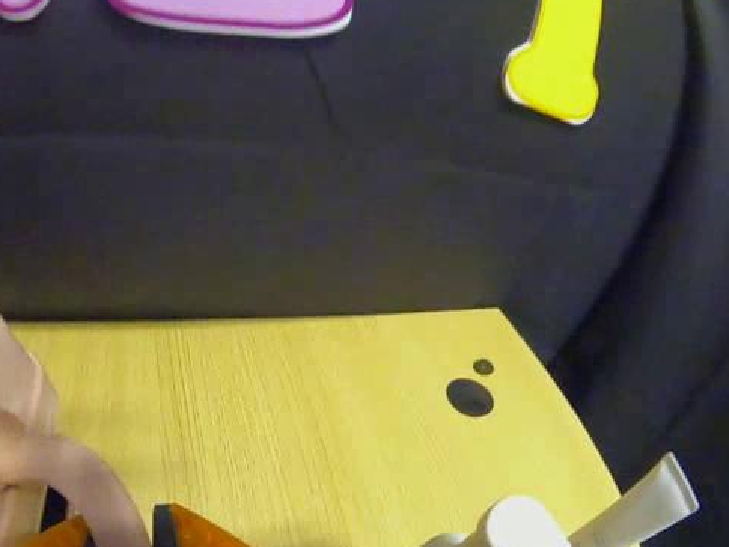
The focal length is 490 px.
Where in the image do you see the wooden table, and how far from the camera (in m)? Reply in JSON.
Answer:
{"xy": [288, 416], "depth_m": 0.404}

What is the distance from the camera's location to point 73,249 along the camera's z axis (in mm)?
312

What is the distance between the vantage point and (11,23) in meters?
0.187

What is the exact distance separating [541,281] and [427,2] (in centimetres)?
42.9

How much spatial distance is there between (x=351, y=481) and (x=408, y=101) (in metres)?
0.333

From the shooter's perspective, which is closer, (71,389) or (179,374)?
(71,389)

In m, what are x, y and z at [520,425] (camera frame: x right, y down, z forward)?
(0.185, 0.172, 0.488)

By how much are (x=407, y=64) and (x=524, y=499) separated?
1.030ft

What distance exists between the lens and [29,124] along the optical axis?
232 millimetres

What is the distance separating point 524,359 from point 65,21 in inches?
23.69

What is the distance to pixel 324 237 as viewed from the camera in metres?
0.414

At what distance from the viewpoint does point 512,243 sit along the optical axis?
542mm

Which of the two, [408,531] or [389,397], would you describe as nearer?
[408,531]

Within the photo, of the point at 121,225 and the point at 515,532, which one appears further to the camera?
the point at 121,225

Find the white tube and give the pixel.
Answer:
(619, 520)

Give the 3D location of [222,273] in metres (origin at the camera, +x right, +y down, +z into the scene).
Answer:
(-0.119, 0.000, 0.396)

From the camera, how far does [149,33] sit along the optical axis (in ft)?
0.772

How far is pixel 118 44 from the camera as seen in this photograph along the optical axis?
0.753ft

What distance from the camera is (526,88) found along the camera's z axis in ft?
1.318
